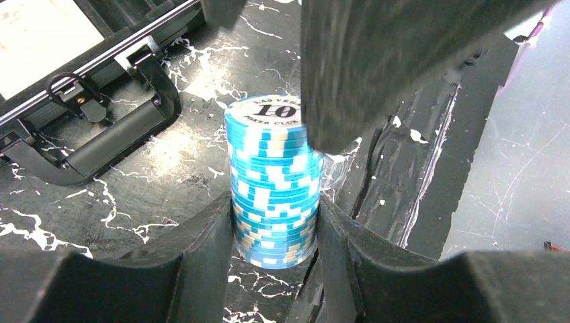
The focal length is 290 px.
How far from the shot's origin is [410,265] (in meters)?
0.062

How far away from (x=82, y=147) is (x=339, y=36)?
0.893 ft

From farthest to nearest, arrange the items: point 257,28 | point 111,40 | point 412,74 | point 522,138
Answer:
point 522,138, point 257,28, point 111,40, point 412,74

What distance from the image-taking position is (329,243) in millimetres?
107

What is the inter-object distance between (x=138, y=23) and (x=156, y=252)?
24.0 cm

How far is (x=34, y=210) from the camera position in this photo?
259mm

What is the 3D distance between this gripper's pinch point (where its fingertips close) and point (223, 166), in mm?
158

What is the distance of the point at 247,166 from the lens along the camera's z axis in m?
0.107

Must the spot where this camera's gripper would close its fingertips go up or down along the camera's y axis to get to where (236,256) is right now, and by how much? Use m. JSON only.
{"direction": "down", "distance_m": 0.077}

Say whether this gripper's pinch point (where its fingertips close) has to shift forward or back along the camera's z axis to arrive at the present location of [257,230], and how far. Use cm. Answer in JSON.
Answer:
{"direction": "back", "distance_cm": 3.1}

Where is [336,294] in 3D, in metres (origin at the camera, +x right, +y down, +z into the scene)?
(0.019, 0.043, 0.095)

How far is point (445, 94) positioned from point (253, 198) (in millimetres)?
343

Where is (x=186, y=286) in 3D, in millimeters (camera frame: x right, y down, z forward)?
(-22, 29, 70)

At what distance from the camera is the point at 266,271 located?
302mm

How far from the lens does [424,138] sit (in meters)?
0.351

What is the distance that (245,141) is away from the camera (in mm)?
102

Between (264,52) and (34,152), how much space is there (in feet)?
0.740

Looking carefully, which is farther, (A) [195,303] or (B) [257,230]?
(B) [257,230]

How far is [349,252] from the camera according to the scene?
0.078m

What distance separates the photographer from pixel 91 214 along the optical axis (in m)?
0.269

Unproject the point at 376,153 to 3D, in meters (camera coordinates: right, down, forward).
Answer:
(0.114, -0.012, 0.340)

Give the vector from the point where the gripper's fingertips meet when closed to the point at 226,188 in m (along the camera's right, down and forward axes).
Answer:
(-0.052, 0.006, 0.147)

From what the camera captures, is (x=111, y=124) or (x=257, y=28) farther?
(x=257, y=28)

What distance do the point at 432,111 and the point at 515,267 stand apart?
1.210ft

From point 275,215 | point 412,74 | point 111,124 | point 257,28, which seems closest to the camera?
point 412,74

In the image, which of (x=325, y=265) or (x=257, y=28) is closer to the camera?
(x=325, y=265)

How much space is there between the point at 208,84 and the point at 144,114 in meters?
0.070
